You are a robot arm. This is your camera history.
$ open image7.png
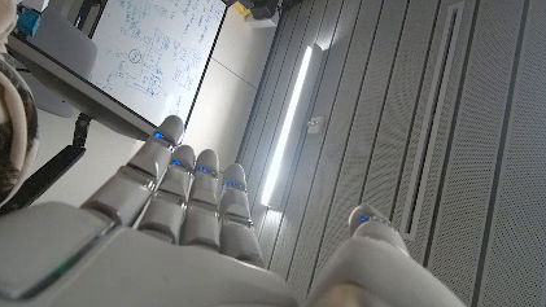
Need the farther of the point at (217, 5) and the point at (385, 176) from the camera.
The point at (217, 5)
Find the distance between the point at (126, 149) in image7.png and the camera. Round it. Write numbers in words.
Two hundred sixteen centimetres
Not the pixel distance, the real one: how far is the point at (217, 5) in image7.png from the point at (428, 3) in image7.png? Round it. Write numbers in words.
One hundred forty-six centimetres
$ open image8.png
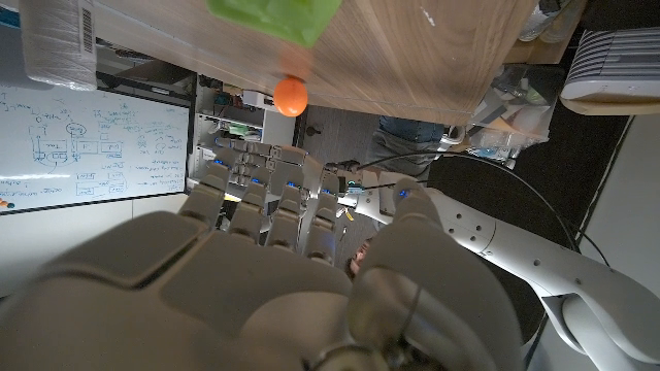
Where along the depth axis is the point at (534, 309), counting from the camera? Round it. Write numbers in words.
One hundred forty-six centimetres
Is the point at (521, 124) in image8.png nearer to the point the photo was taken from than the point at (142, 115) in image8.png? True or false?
True
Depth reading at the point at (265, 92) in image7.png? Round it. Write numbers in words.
Two hundred seventy-one centimetres
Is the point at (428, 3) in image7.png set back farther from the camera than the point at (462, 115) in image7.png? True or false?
True
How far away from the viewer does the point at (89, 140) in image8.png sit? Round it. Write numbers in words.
One hundred fifty-five centimetres
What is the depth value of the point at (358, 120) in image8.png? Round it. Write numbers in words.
Two hundred eleven centimetres
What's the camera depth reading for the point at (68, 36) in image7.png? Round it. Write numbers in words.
One hundred forty-two centimetres
